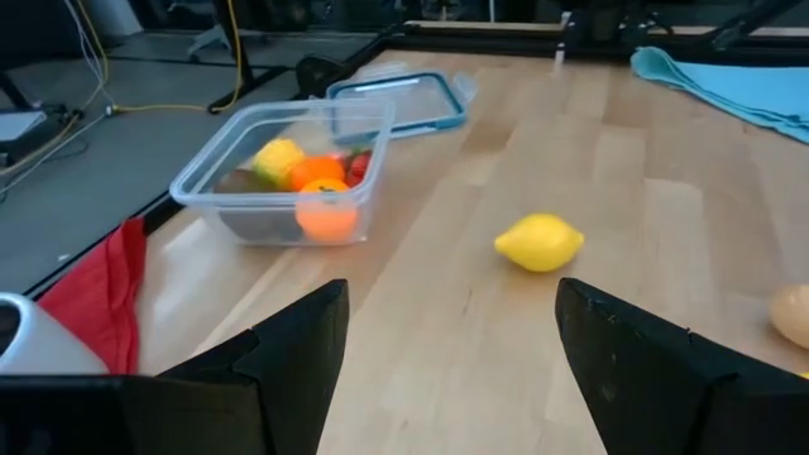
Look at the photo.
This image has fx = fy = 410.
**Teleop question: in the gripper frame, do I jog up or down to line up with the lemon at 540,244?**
Down

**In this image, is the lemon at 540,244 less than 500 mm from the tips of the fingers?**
Yep

